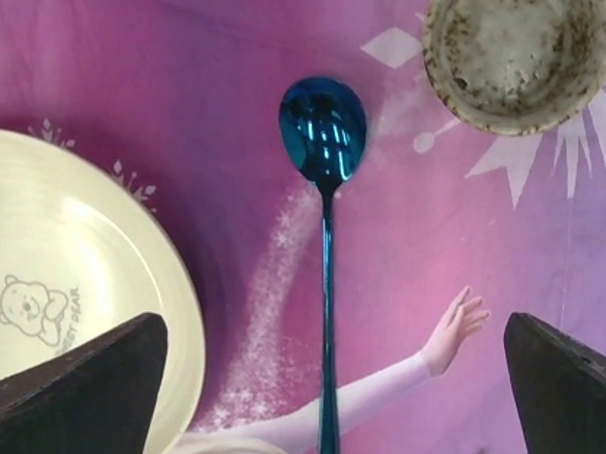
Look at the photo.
Can you tell me the distance from the gripper's fingers to the small speckled cup? (Unit: mm) The small speckled cup is located 167mm from the end effector's fingertips.
Right or left: which way to slide the gripper toward the cream plate at <19, 251>? With respect to the fingers, the cream plate at <19, 251> is located on the left.
How much distance separates the camera from the cream plate at <19, 251>? (Unit: mm) The cream plate at <19, 251> sits 292mm from the camera.
